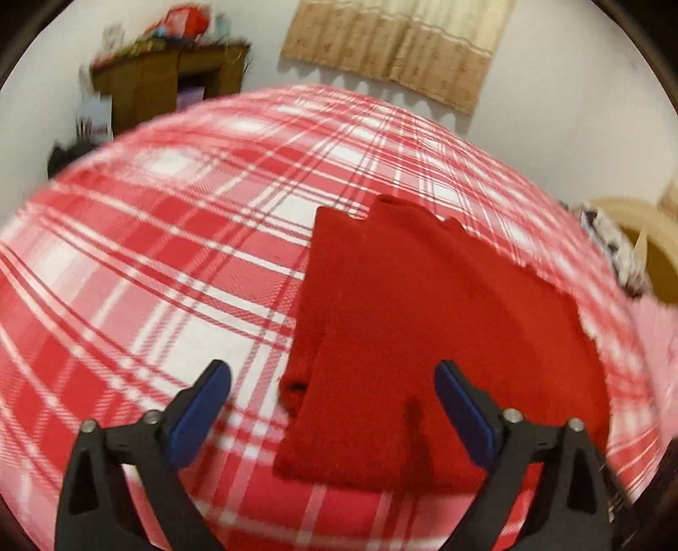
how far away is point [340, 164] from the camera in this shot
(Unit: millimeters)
Roughly 332 millimeters
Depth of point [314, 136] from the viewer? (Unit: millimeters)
Roughly 376 millimeters
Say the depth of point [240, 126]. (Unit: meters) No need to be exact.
Roughly 0.34 meters
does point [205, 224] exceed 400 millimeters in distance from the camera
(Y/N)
N
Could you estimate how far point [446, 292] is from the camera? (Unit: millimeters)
Roughly 188 millimeters
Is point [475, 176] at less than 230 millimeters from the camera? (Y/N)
N
